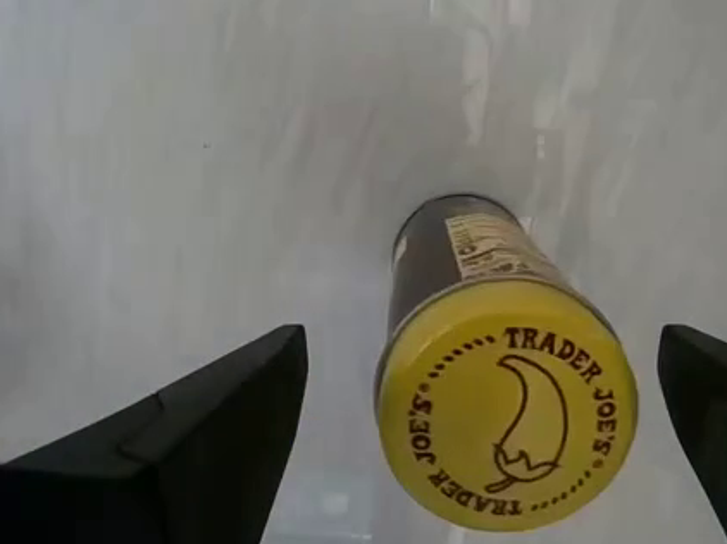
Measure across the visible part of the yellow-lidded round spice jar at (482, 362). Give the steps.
Physical span ≈ 4.6 cm
Edge pixels: (384, 349), (634, 384)
Span in pixels = √((634 − 384)² + (384 − 349)²) = 252 px
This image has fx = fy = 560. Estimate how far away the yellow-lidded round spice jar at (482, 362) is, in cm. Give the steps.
Depth = focal length × physical span ÷ span in pixels = 560 × 4.6 ÷ 252 = 10.2 cm
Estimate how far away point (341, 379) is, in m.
0.220
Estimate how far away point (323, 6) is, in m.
0.181
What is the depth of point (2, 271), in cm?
20.2
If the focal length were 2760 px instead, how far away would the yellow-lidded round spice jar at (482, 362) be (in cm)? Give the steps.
Depth = focal length × physical span ÷ span in pixels = 2760 × 4.6 ÷ 252 = 50.4 cm
